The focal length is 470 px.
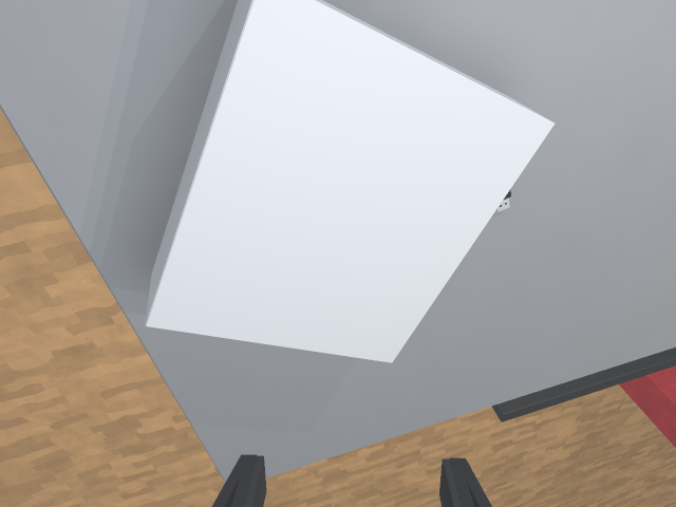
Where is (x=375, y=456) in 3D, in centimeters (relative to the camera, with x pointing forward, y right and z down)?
(192.8, 15.6, 83.8)

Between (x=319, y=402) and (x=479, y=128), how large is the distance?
352mm

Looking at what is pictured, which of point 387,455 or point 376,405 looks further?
point 387,455

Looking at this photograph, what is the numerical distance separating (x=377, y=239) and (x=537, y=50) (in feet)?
0.609

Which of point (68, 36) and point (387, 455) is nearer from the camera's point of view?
point (68, 36)

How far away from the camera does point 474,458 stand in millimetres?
2148

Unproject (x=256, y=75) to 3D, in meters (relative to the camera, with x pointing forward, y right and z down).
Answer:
(0.250, -0.043, -0.095)

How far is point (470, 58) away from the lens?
13.30 inches

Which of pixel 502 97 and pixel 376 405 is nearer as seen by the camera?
pixel 502 97

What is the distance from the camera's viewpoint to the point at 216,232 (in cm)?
29.9

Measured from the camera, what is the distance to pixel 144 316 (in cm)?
39.9

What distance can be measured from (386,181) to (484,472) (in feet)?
7.668

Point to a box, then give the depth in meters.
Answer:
(332, 185), 0.299 meters

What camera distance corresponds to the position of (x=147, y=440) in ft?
5.023

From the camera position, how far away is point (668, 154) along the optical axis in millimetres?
437

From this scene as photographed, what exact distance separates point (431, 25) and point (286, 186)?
0.150 m

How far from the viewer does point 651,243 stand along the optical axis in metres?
0.505

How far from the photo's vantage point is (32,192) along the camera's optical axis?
0.993m
